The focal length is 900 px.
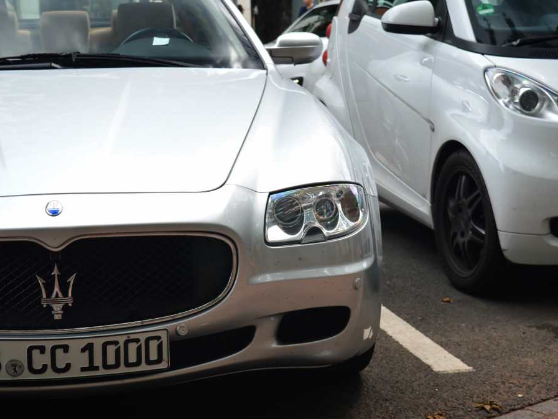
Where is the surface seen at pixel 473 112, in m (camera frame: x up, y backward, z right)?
(0.45, -4.20, 0.90)

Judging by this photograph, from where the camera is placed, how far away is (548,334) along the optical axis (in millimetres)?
3863

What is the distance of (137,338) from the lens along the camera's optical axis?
98.9 inches

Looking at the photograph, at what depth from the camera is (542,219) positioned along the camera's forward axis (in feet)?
13.0

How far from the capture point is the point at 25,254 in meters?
2.48

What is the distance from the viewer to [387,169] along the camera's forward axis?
5235 mm

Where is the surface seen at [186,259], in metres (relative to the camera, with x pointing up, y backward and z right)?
(-0.14, -2.55, -0.26)

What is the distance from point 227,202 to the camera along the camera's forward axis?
259 centimetres

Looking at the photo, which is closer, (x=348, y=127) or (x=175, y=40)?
(x=175, y=40)

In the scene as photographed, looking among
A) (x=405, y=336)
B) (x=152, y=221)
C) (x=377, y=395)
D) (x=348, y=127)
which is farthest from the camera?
(x=348, y=127)

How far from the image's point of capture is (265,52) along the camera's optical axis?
154 inches

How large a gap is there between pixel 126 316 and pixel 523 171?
2.09 meters

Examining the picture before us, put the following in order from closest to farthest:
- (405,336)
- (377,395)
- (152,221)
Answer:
(152,221), (377,395), (405,336)

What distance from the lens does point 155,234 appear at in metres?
2.50

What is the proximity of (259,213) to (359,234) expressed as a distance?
344mm

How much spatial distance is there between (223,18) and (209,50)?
309 mm

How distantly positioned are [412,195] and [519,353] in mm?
1470

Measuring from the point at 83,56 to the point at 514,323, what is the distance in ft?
7.16

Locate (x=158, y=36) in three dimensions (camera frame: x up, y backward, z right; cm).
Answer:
(76, -395, -53)

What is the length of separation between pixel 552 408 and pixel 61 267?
5.66ft

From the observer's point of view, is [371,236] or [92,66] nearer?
[371,236]

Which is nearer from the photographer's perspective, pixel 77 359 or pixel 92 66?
pixel 77 359

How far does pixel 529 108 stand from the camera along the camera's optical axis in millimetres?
3980
